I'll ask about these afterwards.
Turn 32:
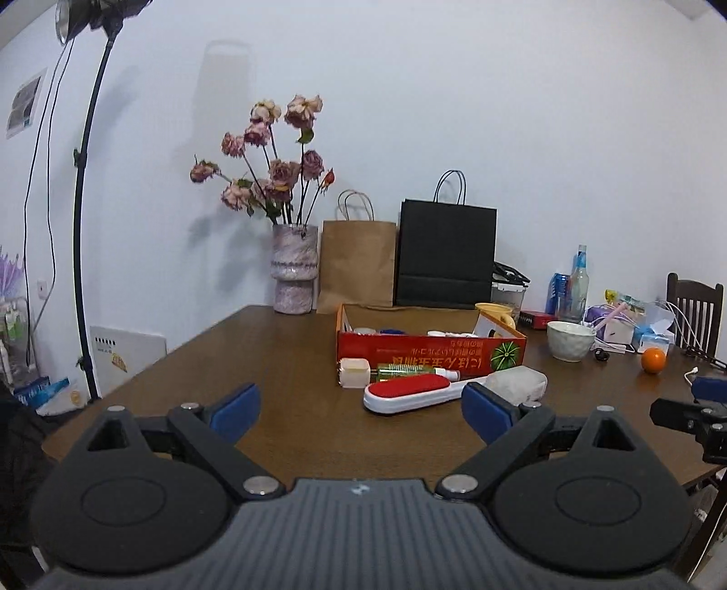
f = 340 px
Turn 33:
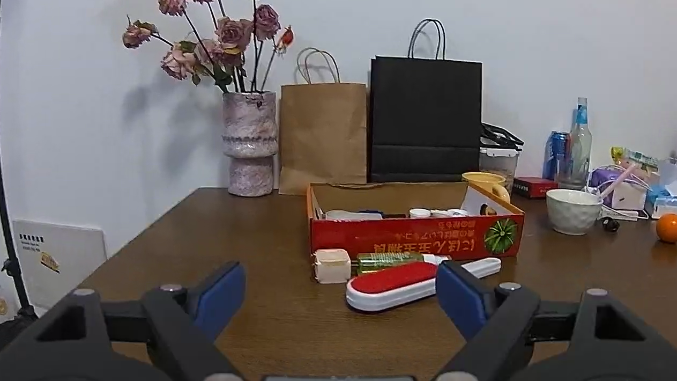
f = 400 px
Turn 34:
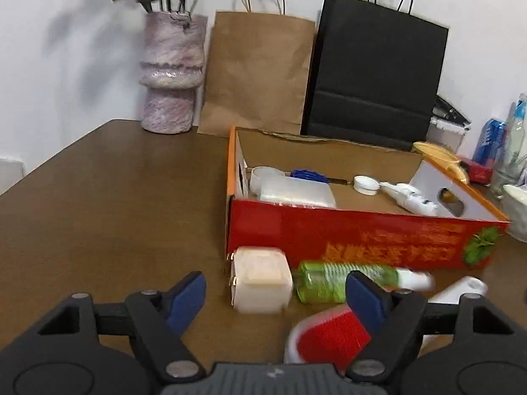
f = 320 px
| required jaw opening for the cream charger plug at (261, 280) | 4.6 centimeters. |
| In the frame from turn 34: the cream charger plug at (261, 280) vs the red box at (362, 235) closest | The cream charger plug. |
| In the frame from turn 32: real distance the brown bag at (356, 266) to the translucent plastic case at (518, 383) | 58.3 centimeters. |
